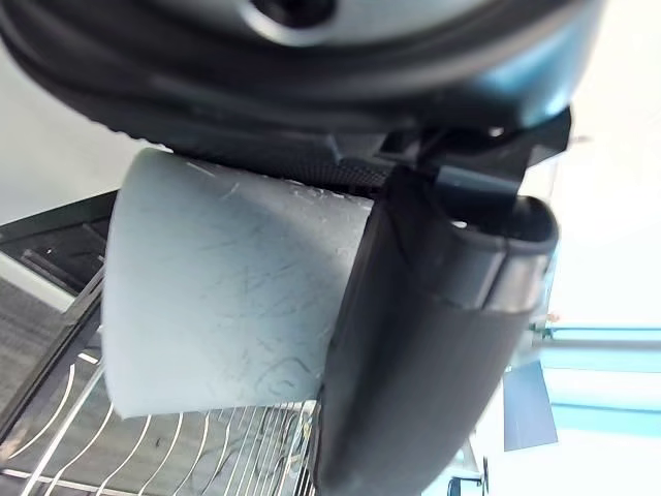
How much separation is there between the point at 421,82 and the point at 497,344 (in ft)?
0.146

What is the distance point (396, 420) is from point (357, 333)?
0.019m

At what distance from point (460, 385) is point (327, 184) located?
2.34 inches

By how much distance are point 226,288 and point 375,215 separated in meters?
0.042

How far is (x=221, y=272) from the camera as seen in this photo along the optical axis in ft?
0.256

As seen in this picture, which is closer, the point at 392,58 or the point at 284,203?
the point at 392,58

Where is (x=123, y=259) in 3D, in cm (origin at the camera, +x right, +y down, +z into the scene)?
(-5.1, 0.0, 7.3)

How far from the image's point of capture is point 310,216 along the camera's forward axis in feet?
0.277

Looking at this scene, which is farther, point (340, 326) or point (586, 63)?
point (340, 326)

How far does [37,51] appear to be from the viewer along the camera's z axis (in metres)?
0.044

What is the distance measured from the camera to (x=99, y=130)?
19.8 cm

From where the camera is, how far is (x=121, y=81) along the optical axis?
0.046 metres

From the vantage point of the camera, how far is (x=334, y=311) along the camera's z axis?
0.083 meters

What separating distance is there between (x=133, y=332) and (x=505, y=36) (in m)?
0.092

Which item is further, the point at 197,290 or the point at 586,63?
the point at 197,290

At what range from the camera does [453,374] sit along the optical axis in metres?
0.058

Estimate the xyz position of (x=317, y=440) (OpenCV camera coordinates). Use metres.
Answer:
(-0.007, 0.046, 0.080)

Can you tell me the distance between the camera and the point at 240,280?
0.079 metres

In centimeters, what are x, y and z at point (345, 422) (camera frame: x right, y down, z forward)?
(0.0, 3.6, 7.0)

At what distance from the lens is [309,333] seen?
3.25 inches

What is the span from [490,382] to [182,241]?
74 mm
